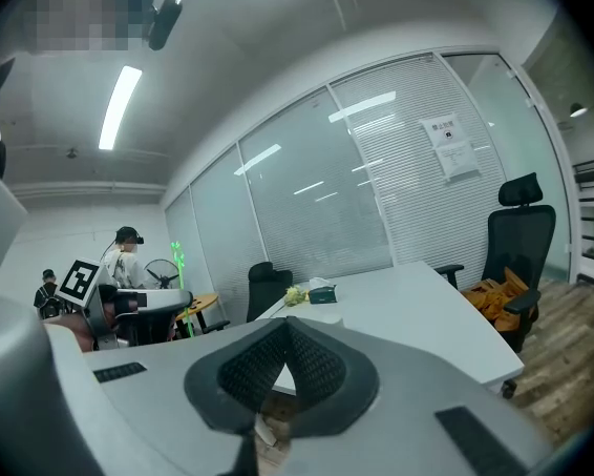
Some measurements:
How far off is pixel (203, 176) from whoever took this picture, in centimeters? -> Roughly 184.4 centimeters from the viewpoint.
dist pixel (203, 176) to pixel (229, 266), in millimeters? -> It comes to 1256 millimeters.
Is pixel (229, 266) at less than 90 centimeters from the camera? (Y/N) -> N.
